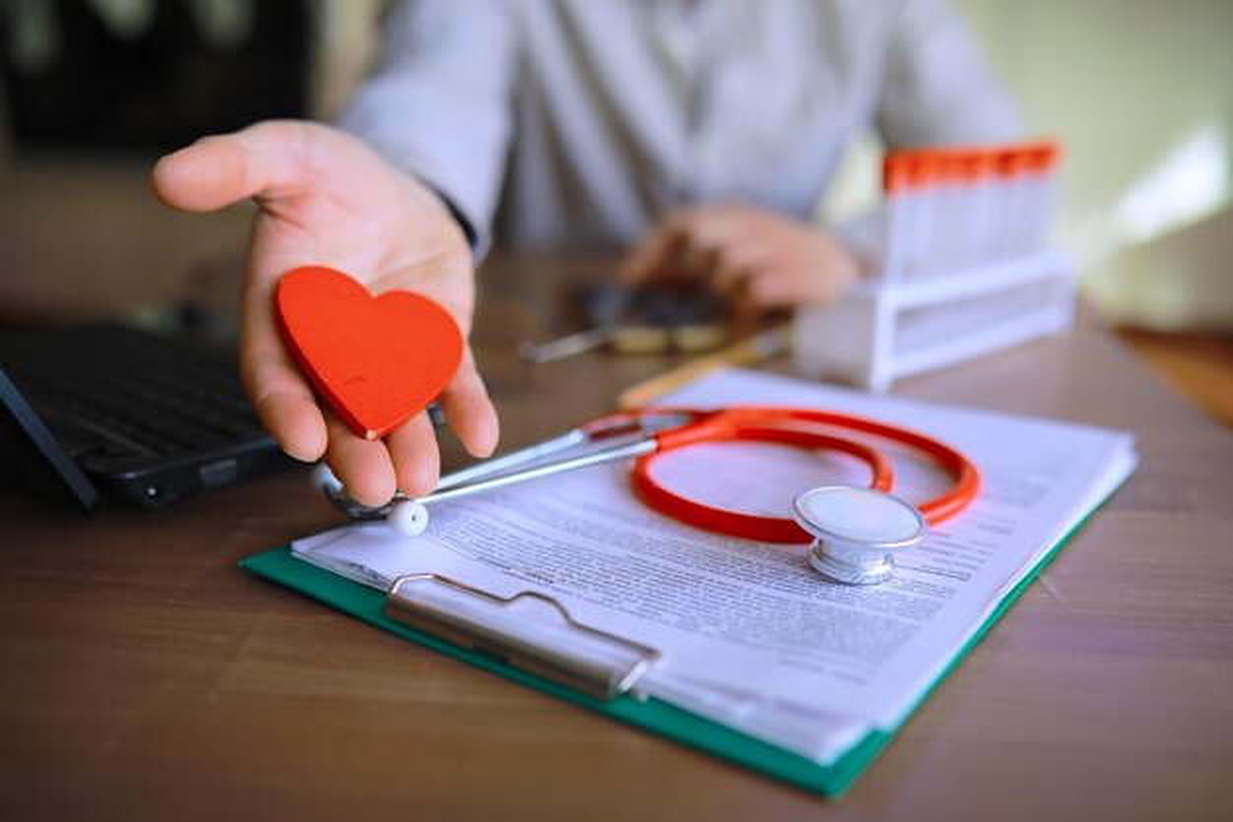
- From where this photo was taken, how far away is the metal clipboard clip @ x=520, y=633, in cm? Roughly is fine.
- Depth: 48 centimeters.
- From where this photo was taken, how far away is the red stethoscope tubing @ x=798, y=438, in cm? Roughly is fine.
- Depth: 65 centimeters.
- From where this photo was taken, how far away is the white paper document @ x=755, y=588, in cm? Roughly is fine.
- Depth: 52 centimeters.
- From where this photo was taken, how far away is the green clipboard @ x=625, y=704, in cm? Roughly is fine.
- Depth: 46 centimeters.
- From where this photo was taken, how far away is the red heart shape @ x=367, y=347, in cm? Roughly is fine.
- Depth: 58 centimeters.
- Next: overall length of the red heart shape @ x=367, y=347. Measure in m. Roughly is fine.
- It's about 0.07 meters long.
